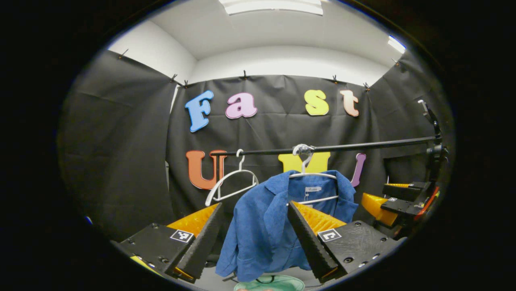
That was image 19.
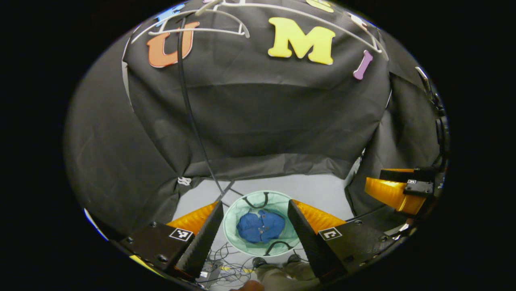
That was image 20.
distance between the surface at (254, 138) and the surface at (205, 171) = 60 centimeters
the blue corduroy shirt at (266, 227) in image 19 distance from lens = 23 centimeters
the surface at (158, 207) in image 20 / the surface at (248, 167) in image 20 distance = 98 centimeters
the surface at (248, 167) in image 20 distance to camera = 101 centimeters
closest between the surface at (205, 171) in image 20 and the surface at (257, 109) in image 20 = The surface at (257, 109) in image 20
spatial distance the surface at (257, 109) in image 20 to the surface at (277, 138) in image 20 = 25 centimeters
